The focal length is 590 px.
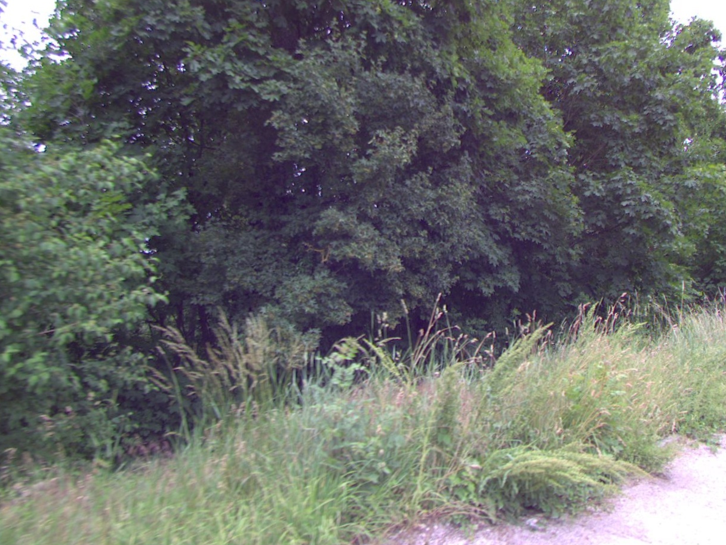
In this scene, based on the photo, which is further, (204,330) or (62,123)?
(204,330)

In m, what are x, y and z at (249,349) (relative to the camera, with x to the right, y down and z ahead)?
(-1.34, 0.87, 7.03)

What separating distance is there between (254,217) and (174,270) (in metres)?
1.48

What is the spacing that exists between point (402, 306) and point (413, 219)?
1.11m

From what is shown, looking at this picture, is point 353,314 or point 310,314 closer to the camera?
point 310,314

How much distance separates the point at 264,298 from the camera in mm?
7980

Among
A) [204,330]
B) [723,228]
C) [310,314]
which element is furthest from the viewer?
[723,228]

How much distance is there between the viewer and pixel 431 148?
7.56 metres

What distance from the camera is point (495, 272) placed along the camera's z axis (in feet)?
35.8

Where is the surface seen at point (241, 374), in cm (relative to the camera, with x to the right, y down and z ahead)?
(-179, 145, 876)

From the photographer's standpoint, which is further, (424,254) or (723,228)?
(723,228)

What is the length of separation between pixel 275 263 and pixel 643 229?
22.6 feet

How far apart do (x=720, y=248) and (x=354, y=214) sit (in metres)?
17.2

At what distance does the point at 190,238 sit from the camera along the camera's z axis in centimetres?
713

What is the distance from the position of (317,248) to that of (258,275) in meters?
1.57

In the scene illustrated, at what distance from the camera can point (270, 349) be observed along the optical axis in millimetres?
6583

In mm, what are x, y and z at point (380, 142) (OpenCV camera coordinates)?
(181, -1335, 6332)

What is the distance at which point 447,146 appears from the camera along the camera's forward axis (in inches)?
290

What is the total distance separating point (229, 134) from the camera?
6.93 m

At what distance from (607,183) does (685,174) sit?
146 cm

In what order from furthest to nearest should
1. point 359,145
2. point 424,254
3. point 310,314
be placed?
point 424,254
point 310,314
point 359,145

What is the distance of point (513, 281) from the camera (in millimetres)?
10760

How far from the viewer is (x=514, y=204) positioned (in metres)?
10.9
